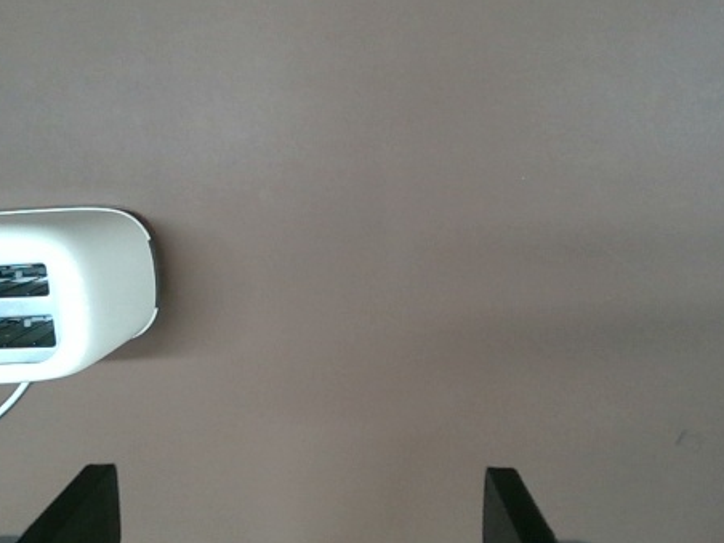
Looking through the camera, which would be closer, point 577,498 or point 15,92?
point 15,92

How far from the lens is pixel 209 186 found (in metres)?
0.61

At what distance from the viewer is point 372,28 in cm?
58.8

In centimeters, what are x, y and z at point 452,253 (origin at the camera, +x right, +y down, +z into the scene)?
(8.9, -1.8, 62.2)

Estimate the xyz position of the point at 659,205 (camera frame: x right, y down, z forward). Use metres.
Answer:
(0.289, -0.064, 0.611)

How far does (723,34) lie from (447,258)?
1.077 feet

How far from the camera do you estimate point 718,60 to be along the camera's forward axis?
588 mm

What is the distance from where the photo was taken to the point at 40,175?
0.62 m

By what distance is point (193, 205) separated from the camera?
61.8cm

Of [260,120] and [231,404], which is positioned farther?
[231,404]

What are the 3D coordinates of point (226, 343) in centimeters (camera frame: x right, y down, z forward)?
(-14.1, 7.5, 64.1)

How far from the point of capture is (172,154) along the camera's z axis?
611mm

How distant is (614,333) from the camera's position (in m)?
0.63

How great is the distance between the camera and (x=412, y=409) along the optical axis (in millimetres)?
650

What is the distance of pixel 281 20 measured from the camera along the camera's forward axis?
1.928 ft

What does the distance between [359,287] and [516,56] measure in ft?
0.88

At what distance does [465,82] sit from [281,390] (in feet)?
1.18

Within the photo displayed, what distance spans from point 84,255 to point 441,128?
1.126 ft

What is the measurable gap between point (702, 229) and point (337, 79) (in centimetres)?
38.5

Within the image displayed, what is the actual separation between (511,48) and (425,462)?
16.71 inches
